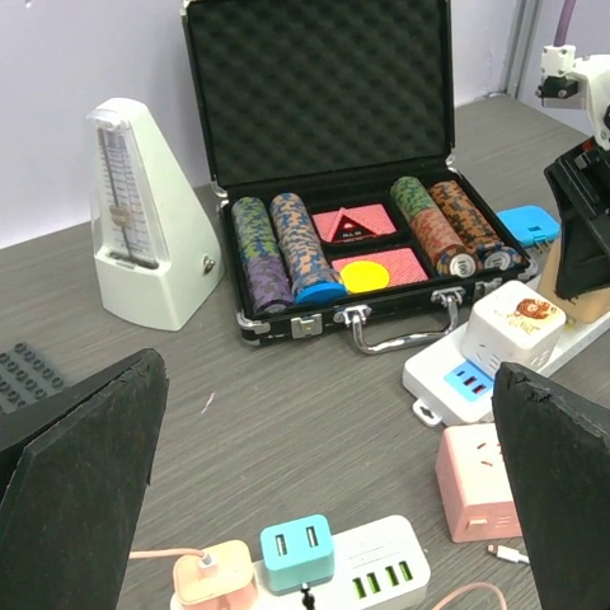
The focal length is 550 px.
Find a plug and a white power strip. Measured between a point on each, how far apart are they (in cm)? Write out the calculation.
Plug: pixel (298, 540), depth ≈ 31.3 cm
White power strip: pixel (379, 581), depth ≈ 34.0 cm
Difference in the image plane ≈ 6.1 cm
Depth difference = 34.0 − 31.3 = 2.7 cm
Straight-line distance = √(difference in the image plane² + depth difference²) = √(6.1² + 2.7²) = 6.7 cm
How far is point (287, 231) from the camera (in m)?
0.58
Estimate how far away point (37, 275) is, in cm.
59.7
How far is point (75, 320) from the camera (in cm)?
54.5
